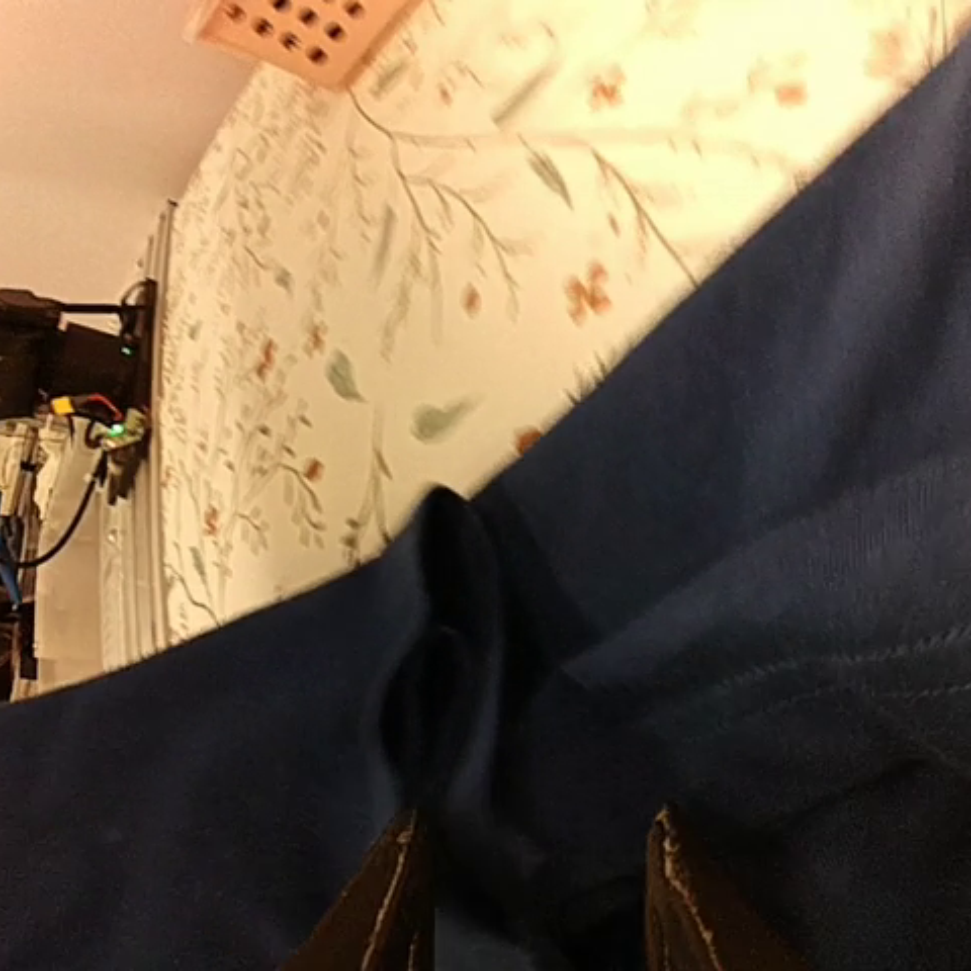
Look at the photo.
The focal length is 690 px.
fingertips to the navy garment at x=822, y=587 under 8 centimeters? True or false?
true
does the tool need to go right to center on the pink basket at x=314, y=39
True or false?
false
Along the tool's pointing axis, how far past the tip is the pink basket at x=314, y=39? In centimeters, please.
26.7
